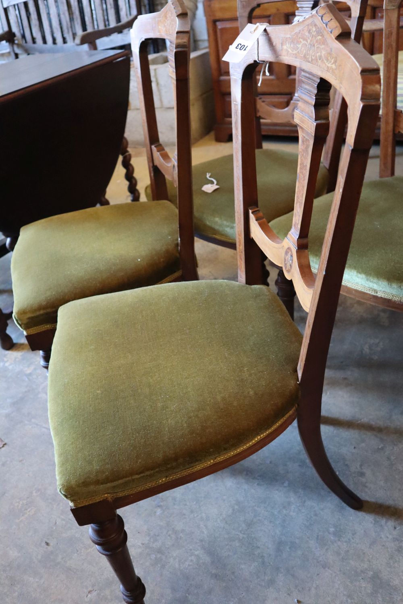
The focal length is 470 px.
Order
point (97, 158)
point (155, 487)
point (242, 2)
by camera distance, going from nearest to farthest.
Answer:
point (155, 487), point (242, 2), point (97, 158)

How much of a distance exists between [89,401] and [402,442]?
78cm

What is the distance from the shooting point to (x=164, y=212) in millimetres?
1279

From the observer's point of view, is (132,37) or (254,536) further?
(132,37)

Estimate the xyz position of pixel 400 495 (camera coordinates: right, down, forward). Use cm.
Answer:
(43, 41, 101)

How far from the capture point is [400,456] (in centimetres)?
108

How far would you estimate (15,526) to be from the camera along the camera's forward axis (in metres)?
1.05

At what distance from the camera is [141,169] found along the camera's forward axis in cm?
291

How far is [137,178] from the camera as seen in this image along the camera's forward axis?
2.78 m

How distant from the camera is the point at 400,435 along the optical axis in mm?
1130

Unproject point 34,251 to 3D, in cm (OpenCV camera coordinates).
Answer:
(-41, -13, 117)

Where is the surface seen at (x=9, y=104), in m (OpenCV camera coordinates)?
(-0.59, -0.61, 1.45)

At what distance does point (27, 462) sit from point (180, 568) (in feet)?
1.61

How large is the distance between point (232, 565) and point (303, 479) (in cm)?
25

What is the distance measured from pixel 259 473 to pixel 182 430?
1.60 feet

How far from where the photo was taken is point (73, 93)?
1.65 m

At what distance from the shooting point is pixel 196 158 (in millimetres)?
2953

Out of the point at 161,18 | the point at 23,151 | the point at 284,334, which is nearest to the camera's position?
the point at 284,334

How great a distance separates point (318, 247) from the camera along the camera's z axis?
100cm

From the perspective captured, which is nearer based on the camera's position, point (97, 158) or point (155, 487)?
point (155, 487)

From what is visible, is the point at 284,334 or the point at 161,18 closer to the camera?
the point at 284,334

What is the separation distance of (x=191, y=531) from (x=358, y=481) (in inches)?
15.0

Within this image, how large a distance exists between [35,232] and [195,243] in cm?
94
